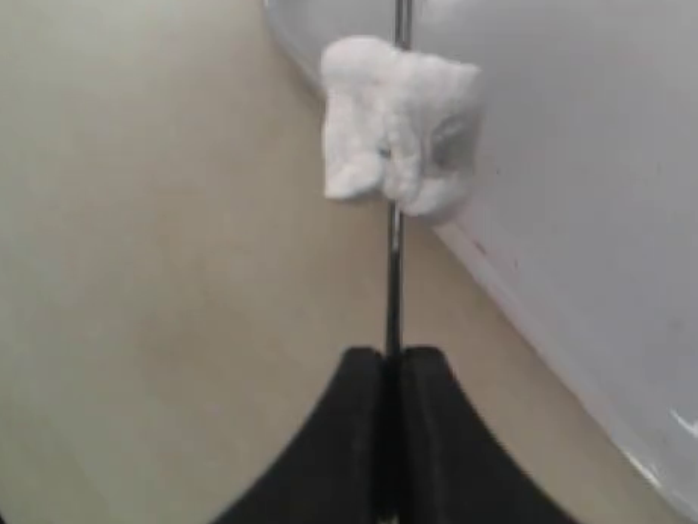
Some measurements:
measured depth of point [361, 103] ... 10.4 cm
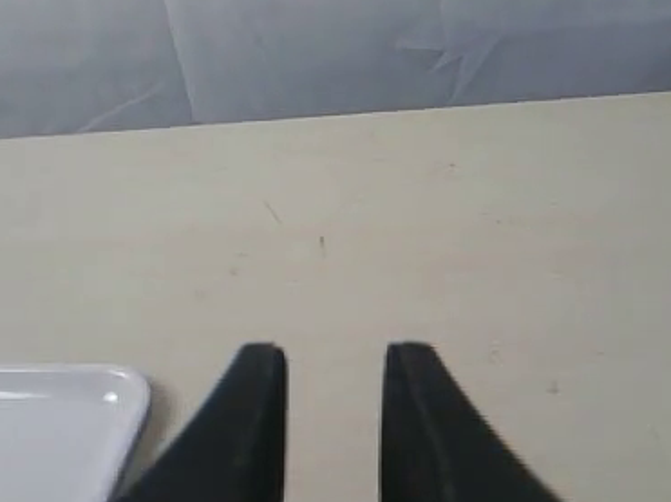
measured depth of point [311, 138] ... 68.5 cm
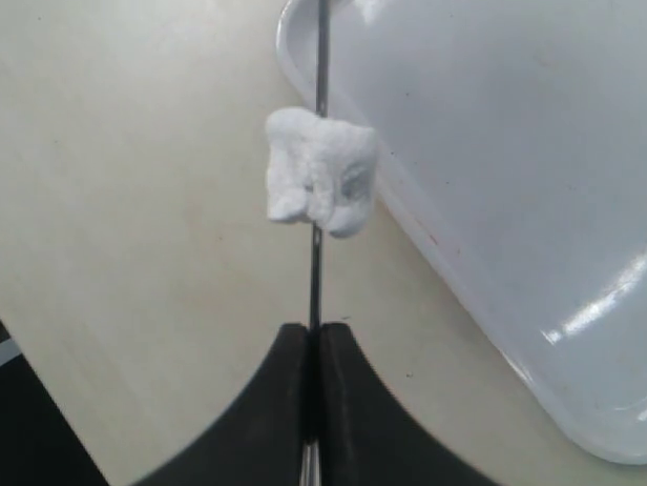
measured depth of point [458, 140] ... 24.2 cm
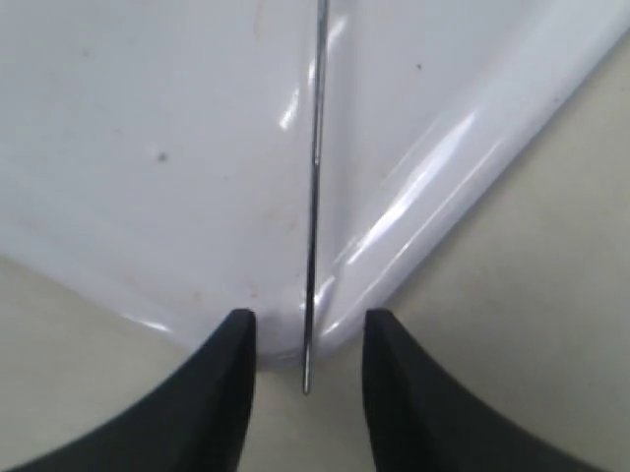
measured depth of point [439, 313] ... 15.2 cm
